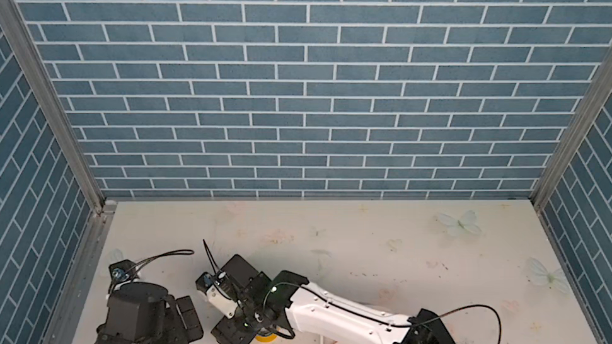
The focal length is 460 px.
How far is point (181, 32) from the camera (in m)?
0.923
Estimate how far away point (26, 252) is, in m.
0.962
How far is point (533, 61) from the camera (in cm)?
97.9
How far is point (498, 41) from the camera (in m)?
0.945
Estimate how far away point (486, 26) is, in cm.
91.4
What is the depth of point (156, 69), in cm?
98.5
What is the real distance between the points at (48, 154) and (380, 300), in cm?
82.0
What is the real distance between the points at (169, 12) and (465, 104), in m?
0.657
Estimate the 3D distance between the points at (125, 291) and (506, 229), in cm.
99.1
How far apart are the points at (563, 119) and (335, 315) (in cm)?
81.7
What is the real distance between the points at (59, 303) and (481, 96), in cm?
108.0
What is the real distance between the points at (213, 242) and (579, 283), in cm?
89.4
